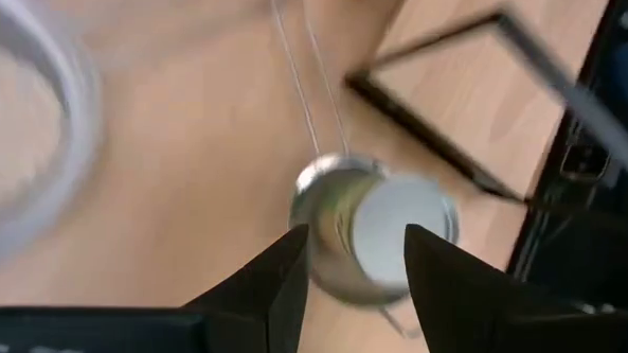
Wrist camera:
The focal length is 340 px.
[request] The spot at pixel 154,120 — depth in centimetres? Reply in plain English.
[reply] I'd estimate 24.4 centimeters.
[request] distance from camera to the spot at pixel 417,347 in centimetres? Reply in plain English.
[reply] Approximately 33.1 centimeters.
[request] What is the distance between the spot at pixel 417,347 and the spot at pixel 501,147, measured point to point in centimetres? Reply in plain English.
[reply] It's about 20.7 centimeters.
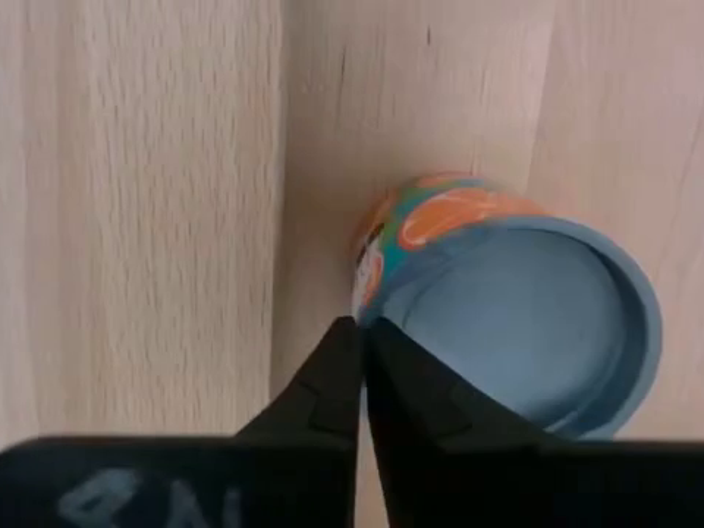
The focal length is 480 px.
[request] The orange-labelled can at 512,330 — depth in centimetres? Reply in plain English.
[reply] I'd estimate 11.6 centimeters.
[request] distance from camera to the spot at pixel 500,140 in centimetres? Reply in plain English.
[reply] Approximately 14.5 centimeters.
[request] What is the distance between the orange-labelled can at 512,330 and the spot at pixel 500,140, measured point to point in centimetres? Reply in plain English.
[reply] It's about 6.1 centimeters.
